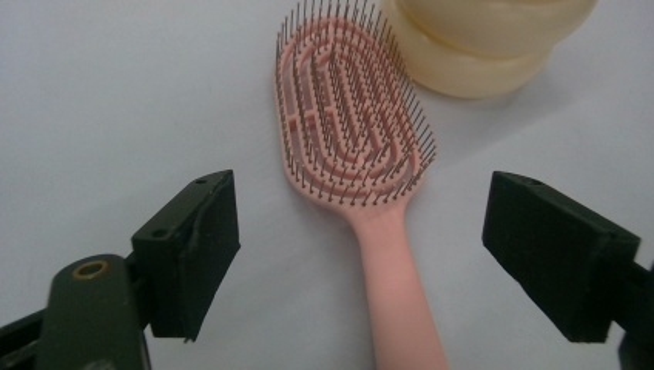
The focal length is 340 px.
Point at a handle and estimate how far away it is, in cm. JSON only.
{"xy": [404, 335], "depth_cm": 12.2}
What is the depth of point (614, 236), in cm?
6.5
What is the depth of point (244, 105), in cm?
19.1
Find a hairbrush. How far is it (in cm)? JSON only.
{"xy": [355, 133], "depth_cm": 17.5}
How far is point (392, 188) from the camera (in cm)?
15.6
